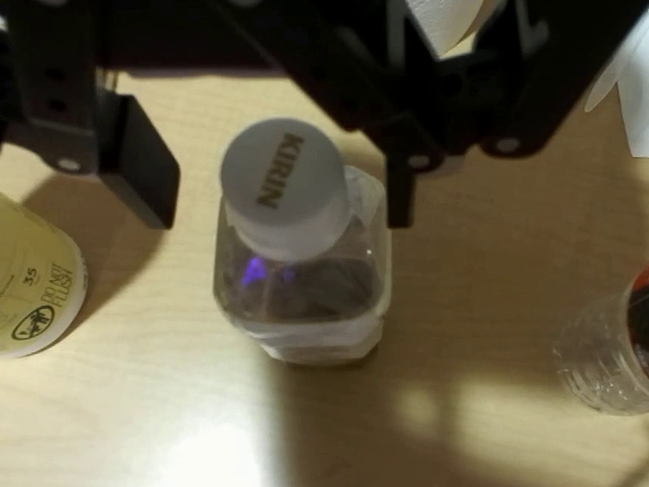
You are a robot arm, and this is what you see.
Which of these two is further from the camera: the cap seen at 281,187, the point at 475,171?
point at 475,171
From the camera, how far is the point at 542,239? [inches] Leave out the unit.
13.6
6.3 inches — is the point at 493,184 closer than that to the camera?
No.
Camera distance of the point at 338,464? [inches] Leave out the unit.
12.4
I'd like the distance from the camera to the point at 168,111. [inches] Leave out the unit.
15.4
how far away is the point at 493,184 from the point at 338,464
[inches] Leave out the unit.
7.8
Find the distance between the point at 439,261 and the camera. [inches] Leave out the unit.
13.6
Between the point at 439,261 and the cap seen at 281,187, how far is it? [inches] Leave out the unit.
8.8
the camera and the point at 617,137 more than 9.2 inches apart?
Yes.
